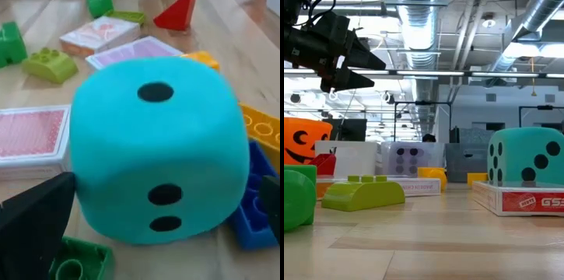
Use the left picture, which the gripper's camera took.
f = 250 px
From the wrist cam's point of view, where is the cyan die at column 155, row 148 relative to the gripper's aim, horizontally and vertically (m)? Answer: Left by 0.006 m, up by 0.021 m.
